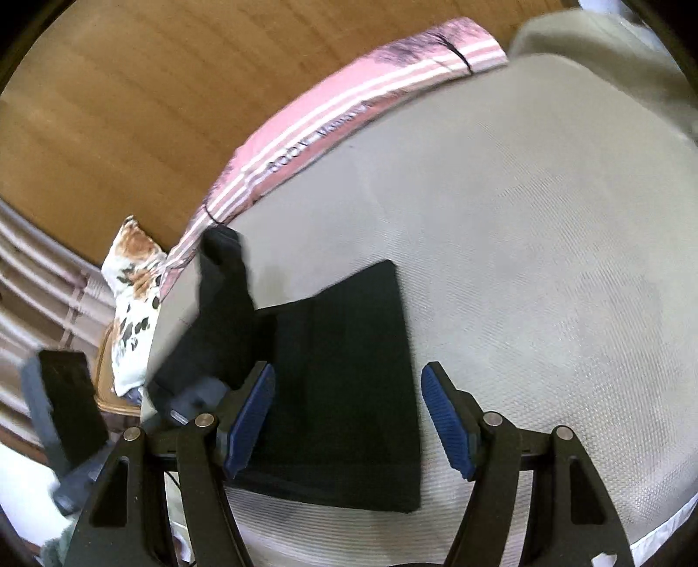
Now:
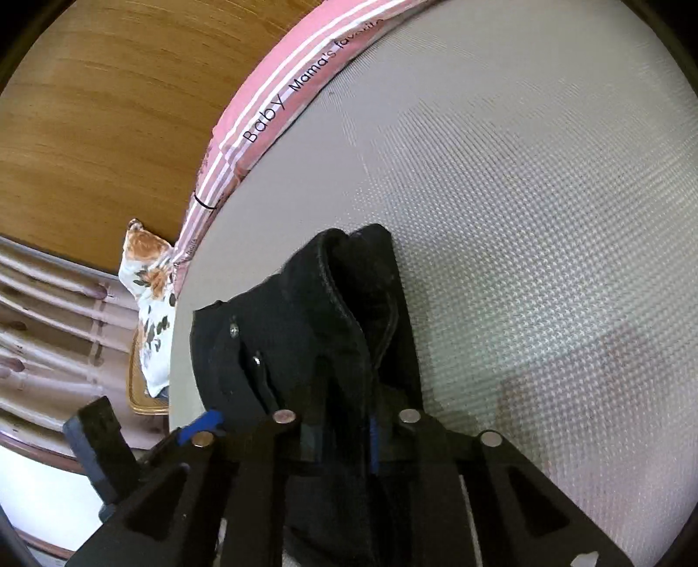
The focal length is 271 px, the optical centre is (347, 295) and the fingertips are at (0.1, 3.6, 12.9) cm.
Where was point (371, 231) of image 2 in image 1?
[388, 266]
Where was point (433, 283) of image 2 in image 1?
[430, 308]
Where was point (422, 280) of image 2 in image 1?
[422, 306]
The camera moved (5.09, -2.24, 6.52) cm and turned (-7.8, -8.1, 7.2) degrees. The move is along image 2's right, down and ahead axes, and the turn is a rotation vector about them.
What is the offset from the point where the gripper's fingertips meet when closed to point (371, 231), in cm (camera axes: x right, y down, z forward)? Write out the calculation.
Same point in image 1: (388, 266)
Lens distortion: small
Without the rotation = (388, 266) rotated by (7.8, 8.1, -7.2) degrees = (423, 219)
Shift in x = 423 - 371 = 52 px
Pixels from centre = 423 - 347 = 76 px
Depth = (focal length · move right - pixels from centre · move ahead) / shift = (271 · 5.09 - 76 · 6.52) / 52 = (1379.39 - 495.52) / 52 = 883.87 / 52 = 17.0 cm
Right of the camera = (x - centre x) · depth / focal length = (371 - 347) · 17.0 / 271 = 1.5 cm
Down from the camera = (y - centre y) · depth / focal length = (231 - 295) · 17.0 / 271 = -4.0 cm
From the fingertips = (right, down, depth) - fingertips = (1.5, -4.0, 17.0) - (0.1, 3.6, 12.9) = (1.4, -7.6, 4.1) cm
Between the fingers? no
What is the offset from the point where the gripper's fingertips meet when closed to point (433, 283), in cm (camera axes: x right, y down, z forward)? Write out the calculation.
Same point in image 1: (430, 308)
Lens distortion: small
Without the rotation = (430, 308) rotated by (7.8, 8.1, -7.2) degrees = (473, 257)
Shift in x = 473 - 433 = 40 px
Pixels from centre = 473 - 347 = 126 px
Depth = (focal length · move right - pixels from centre · move ahead) / shift = (271 · 5.09 - 126 · 6.52) / 40 = (1379.39 - 821.52) / 40 = 557.87 / 40 = 13.9 cm
Right of the camera ≈ 4.6 cm
Down from the camera ≈ -0.7 cm
From the fingertips = (right, down, depth) - fingertips = (4.6, -0.7, 13.9) - (0.1, 3.6, 12.9) = (4.5, -4.3, 1.0) cm
Between the fingers? no
